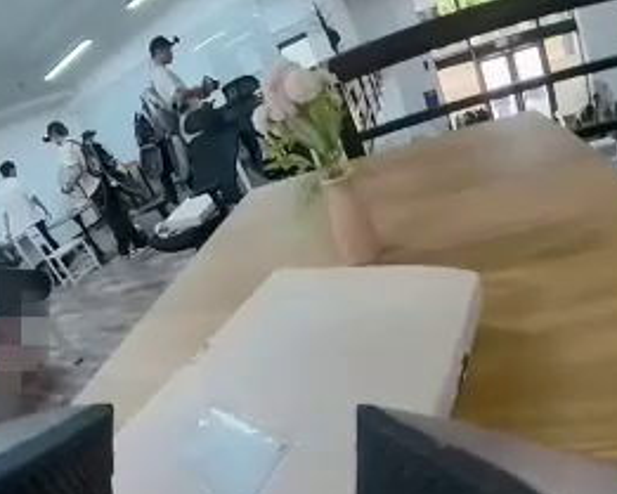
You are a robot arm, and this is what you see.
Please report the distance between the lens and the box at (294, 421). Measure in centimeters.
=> 24.8 centimeters
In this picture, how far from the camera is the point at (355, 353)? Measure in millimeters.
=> 293 millimeters
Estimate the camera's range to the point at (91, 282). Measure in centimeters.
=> 337.4 centimeters
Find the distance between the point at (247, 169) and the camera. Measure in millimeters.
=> 2650 millimeters
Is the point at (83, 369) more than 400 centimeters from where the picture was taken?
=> No
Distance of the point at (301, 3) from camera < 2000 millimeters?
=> No
